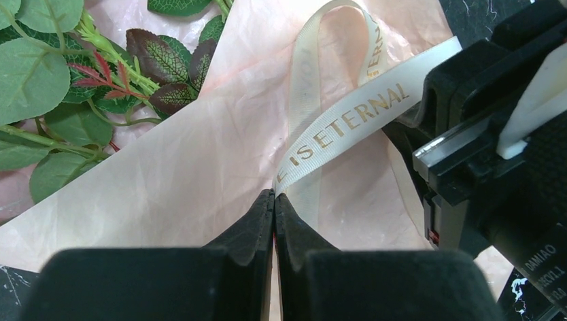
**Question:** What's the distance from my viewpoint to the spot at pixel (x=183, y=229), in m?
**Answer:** 0.158 m

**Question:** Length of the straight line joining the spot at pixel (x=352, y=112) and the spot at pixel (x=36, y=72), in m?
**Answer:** 0.155 m

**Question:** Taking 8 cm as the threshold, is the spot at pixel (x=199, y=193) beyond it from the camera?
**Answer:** Yep

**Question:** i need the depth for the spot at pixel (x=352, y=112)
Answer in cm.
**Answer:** 15.8 cm

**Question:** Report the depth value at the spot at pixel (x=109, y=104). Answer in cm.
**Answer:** 16.2 cm

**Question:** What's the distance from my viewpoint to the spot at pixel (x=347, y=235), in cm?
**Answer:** 19.9 cm

